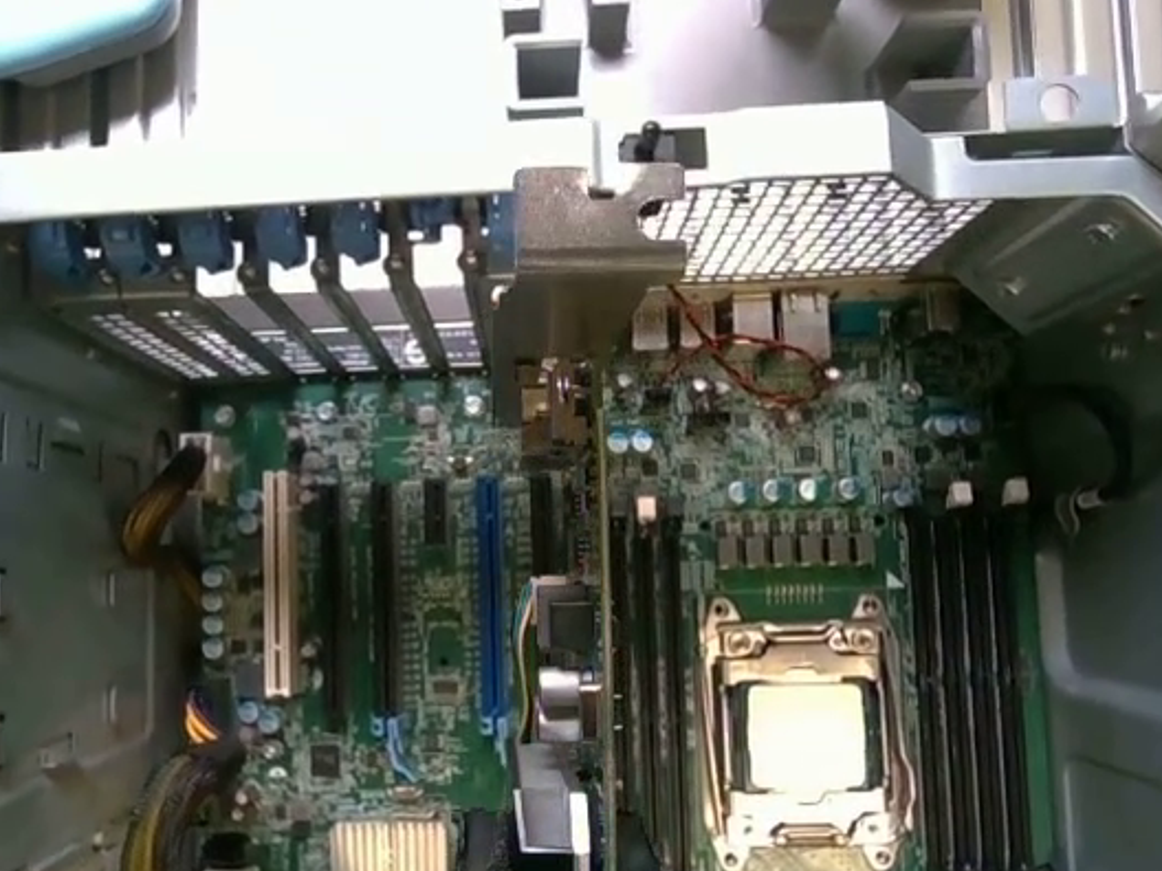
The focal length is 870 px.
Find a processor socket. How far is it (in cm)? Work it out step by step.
Location: (806, 766)
Endpoints: (804, 624), (808, 846)
Size in pixels = sqrt((808 - 804)^2 + (846 - 624)^2) = 222 px
Real size: about 8.3 cm
Depth = focal length * real size / size in pixels = 870 * 8.3 / 222 = 32.5 cm
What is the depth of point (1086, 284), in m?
0.24
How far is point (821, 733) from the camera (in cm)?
32.1
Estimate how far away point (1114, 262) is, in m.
0.23
